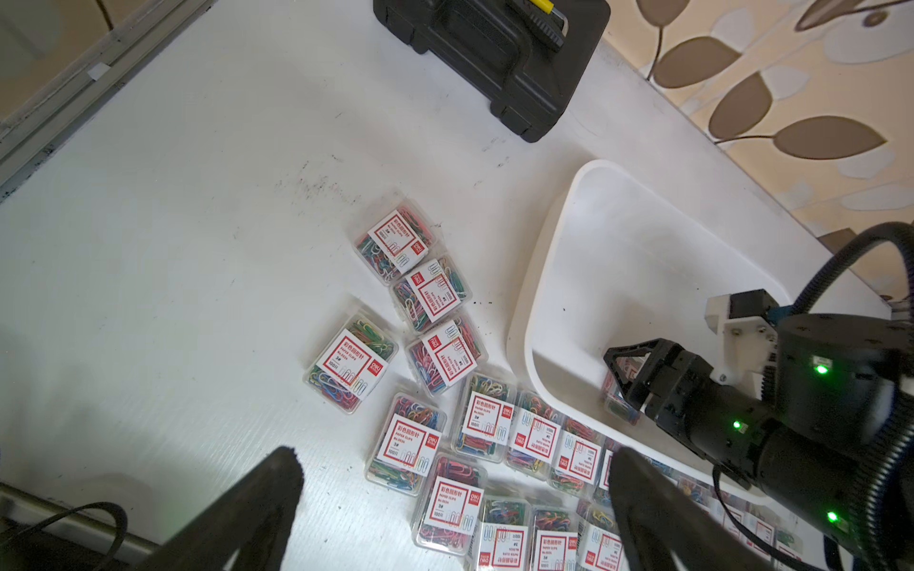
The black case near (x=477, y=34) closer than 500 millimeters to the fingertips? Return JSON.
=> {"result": true}
